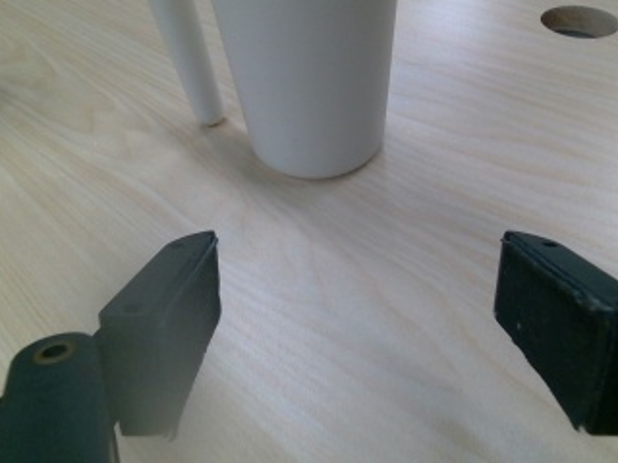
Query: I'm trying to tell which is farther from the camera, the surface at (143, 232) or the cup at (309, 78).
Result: the surface at (143, 232)
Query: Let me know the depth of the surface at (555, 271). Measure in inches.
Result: approximately 3.1 in
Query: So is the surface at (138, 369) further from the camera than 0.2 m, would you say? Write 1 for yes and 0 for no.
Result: 0
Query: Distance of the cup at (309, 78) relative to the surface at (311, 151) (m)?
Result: approximately 0.037 m
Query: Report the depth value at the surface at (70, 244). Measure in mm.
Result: approximately 197 mm
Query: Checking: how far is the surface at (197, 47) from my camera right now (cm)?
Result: approximately 21.2 cm
